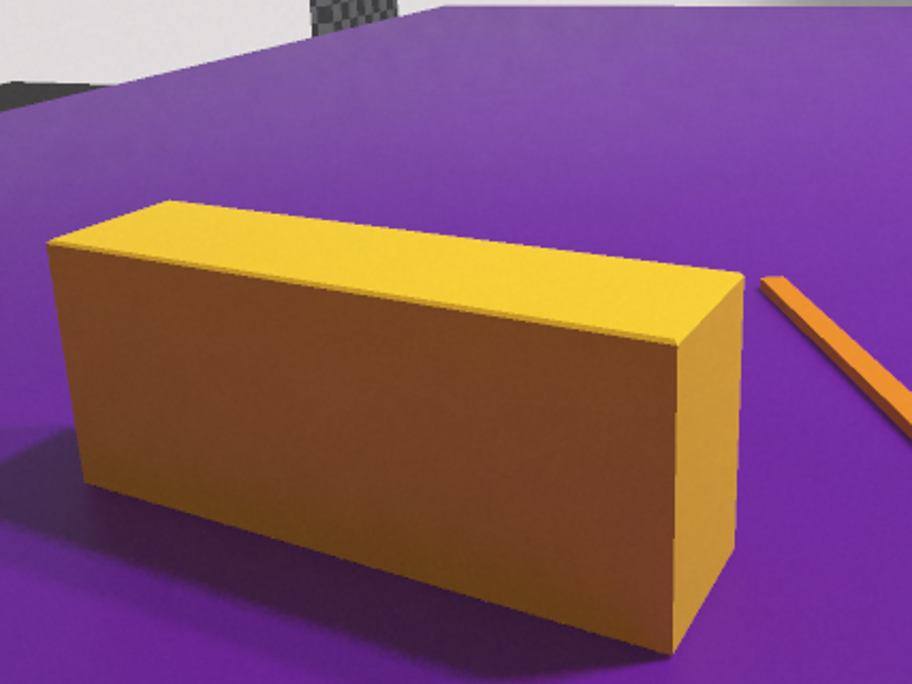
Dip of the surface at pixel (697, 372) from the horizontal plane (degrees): 90°
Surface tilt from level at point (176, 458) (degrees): 90°
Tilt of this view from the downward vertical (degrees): 68°
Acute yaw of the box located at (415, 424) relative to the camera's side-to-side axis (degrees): 30°
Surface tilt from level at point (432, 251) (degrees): 0°
